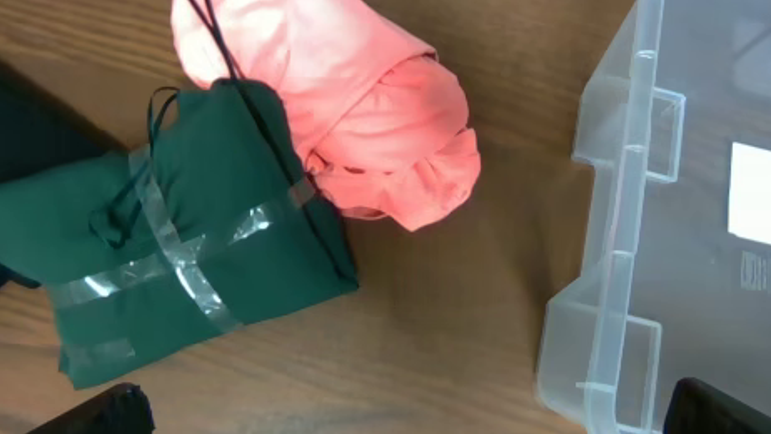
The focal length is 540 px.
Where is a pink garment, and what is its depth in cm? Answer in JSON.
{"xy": [372, 99], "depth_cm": 32.6}
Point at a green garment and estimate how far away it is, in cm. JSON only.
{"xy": [284, 269], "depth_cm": 30.8}
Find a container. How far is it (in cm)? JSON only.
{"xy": [766, 59], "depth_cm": 34.8}
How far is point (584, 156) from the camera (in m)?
0.380
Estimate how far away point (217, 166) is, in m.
0.298
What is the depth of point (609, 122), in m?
0.323
